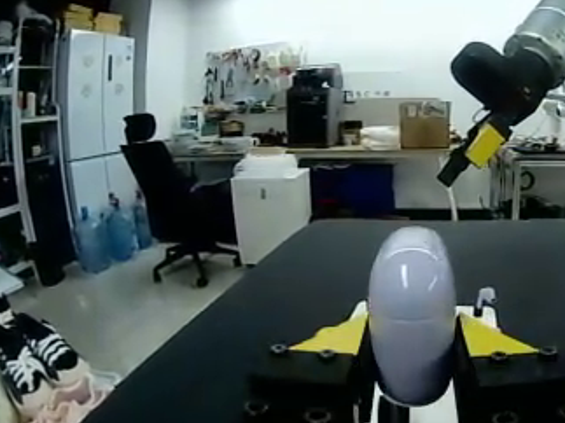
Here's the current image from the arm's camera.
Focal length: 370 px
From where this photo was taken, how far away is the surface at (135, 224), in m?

3.064 meters.

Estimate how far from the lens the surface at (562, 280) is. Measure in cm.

38.9 centimeters.

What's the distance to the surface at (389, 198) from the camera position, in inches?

118.4 inches.

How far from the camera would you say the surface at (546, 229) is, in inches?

22.8 inches.

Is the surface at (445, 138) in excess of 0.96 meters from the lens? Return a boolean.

True

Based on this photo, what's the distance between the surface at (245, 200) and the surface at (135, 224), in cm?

127.0 centimeters.

